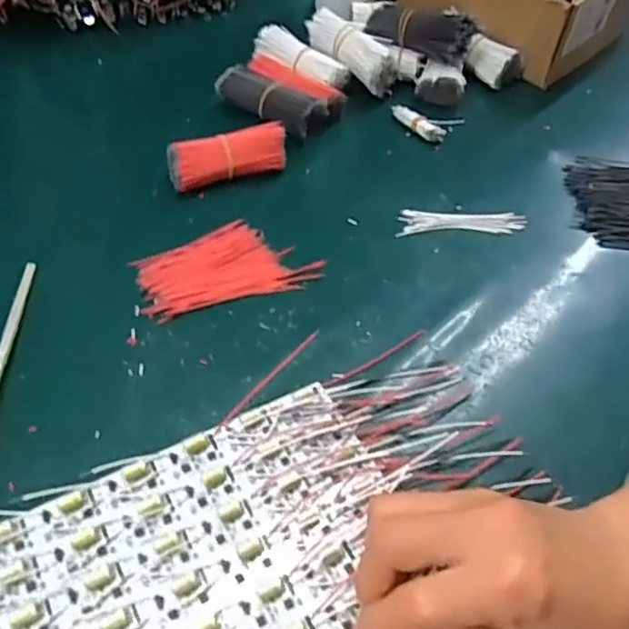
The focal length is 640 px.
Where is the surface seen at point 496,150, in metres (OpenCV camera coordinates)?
(0.159, -0.143, 0.562)

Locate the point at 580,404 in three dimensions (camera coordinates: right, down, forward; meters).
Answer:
(0.168, 0.057, 0.406)

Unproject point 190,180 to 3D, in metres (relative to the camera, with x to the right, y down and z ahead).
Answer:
(-0.092, -0.100, 0.480)

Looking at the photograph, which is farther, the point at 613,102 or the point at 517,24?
the point at 613,102

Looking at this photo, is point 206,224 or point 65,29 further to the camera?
point 65,29

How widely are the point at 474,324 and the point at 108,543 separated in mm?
264

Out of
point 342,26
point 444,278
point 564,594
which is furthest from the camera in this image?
point 342,26

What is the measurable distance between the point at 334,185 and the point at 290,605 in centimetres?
31.9

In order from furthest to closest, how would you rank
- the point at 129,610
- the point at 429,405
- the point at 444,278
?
the point at 444,278, the point at 429,405, the point at 129,610

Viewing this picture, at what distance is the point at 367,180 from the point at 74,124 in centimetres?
25.7

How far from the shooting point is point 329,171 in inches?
20.69

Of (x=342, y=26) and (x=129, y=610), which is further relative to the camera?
(x=342, y=26)

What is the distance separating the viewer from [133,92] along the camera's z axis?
0.573 meters

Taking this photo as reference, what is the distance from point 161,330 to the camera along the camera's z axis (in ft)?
1.352

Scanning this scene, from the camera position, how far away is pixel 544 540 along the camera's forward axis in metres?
0.256

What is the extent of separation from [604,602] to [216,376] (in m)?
0.236

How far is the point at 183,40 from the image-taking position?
24.75 inches

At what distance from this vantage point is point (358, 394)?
0.395 m

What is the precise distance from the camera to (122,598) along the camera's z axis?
0.309m

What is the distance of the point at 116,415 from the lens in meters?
0.373

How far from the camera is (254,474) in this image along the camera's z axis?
0.355 meters

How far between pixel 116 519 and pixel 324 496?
4.31 inches

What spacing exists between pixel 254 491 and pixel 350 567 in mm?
64
